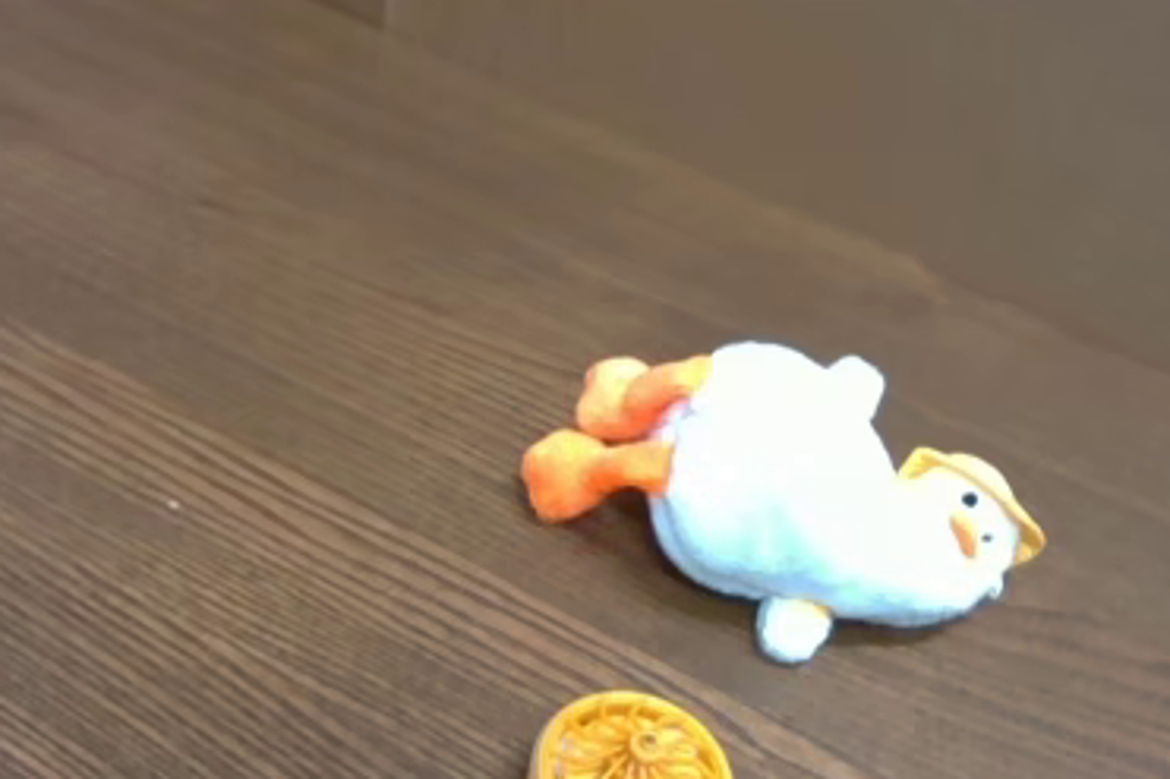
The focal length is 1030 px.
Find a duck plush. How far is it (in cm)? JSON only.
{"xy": [824, 534], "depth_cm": 31.0}
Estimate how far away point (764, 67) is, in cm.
56.7
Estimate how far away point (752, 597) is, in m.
0.331
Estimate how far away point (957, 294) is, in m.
0.572
